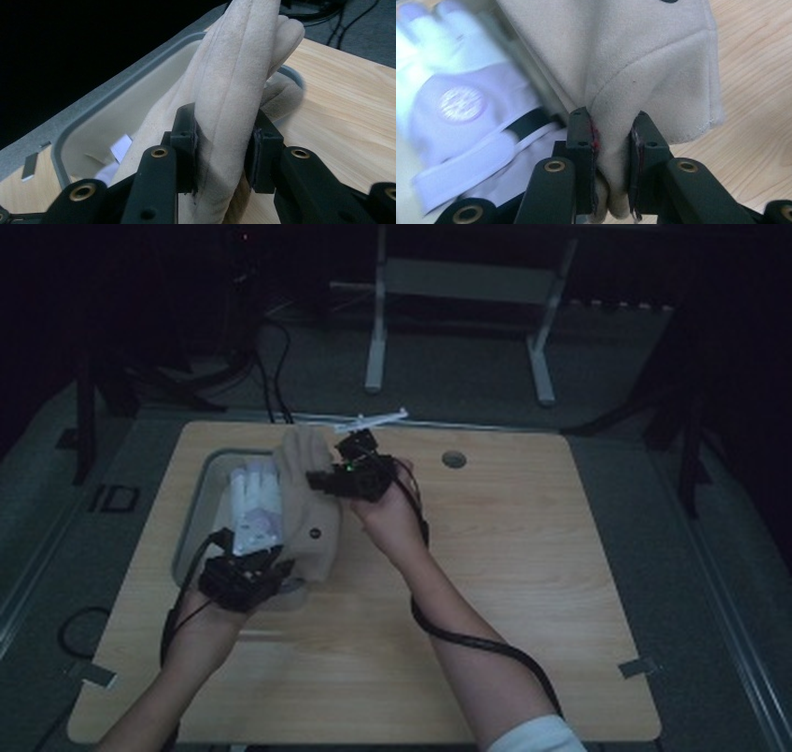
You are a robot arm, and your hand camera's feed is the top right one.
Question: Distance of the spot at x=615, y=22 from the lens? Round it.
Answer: Depth: 10cm.

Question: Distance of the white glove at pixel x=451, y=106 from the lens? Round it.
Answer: Depth: 17cm.

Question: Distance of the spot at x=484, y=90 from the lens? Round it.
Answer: Depth: 18cm.

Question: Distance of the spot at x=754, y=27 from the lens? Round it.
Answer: Depth: 32cm.

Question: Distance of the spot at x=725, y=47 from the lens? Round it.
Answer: Depth: 30cm.

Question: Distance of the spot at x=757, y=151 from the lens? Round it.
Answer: Depth: 23cm.

